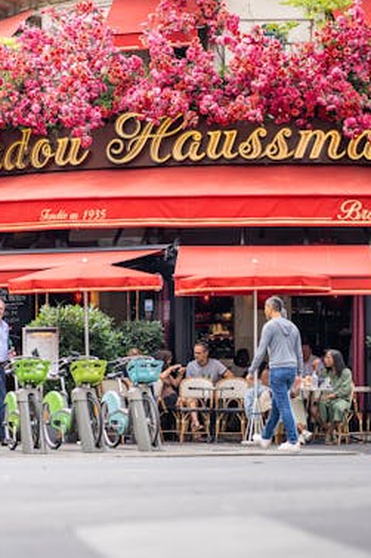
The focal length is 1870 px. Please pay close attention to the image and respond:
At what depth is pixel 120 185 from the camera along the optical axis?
82.2 feet

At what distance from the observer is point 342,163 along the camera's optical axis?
1002 inches

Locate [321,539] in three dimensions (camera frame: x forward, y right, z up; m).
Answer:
(8.77, 0.64, -1.22)

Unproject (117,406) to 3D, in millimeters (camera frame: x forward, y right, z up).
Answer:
(20485, -746, -1395)

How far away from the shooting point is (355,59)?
81.7 ft

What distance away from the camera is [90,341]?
22.6m

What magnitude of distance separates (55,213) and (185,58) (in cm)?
291

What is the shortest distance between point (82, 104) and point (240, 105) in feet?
7.45

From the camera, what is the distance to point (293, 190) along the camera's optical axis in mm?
24199

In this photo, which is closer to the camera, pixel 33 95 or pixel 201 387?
pixel 201 387

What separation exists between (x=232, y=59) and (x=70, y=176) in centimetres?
286

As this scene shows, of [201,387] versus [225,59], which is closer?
[201,387]

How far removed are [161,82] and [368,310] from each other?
4.15 metres

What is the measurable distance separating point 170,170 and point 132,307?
6.52 ft

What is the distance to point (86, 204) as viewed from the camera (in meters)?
24.5

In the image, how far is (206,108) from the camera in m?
24.9

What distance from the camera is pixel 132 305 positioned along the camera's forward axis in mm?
25888

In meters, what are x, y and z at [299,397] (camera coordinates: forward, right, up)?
(21.63, 1.32, -1.37)

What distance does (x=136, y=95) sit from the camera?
25190mm

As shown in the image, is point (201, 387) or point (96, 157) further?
point (96, 157)

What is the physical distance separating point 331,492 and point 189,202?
40.7ft
